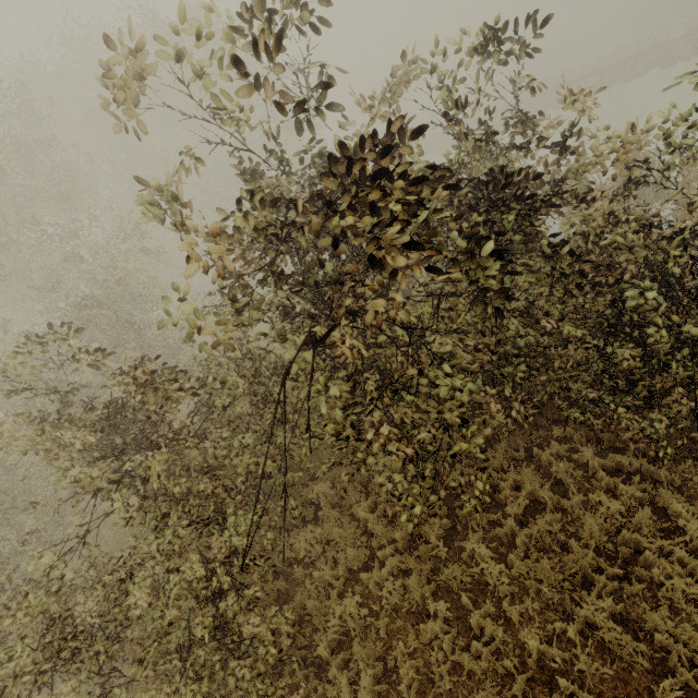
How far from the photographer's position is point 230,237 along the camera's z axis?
4207mm

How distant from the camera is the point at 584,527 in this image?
5.34 m

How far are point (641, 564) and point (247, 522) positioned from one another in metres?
5.75

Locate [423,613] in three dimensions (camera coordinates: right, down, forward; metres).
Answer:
(1.21, 4.28, 5.65)

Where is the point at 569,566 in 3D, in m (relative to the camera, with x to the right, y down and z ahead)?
(3.10, 3.05, 4.90)

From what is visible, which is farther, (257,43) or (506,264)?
(506,264)

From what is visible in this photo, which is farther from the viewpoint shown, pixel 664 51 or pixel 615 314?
pixel 664 51

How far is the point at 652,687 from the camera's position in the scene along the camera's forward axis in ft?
13.2

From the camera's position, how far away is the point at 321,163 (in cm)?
523

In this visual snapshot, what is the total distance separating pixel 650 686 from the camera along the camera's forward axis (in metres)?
4.17

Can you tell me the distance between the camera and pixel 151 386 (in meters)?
5.14

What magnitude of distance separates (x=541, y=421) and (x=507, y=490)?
76.4 inches

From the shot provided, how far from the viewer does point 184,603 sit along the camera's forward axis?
418 cm

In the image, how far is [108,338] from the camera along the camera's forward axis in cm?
1176

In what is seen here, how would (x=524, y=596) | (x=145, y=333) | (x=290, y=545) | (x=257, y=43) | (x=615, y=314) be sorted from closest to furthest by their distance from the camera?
(x=257, y=43) < (x=615, y=314) < (x=524, y=596) < (x=290, y=545) < (x=145, y=333)

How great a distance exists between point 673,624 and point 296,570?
5.73m

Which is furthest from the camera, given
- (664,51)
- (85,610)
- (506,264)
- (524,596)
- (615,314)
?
(664,51)

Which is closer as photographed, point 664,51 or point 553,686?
point 553,686
